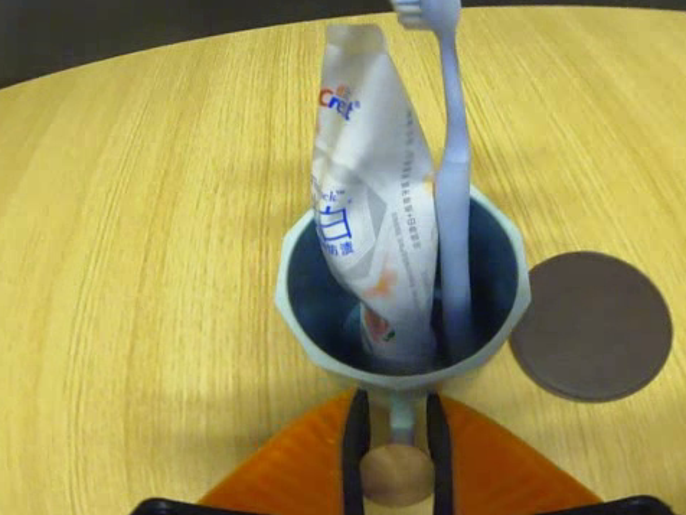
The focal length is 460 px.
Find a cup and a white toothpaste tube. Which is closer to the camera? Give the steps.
Cup: at (495, 270), depth ≈ 17.7 cm
White toothpaste tube: at (379, 186), depth ≈ 13.7 cm
Depths: 13.7 < 17.7
Answer: white toothpaste tube
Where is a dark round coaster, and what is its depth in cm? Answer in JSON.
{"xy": [591, 338], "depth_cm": 22.4}
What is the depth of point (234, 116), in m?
0.352
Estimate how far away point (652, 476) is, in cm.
16.8
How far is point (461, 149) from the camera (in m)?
0.144
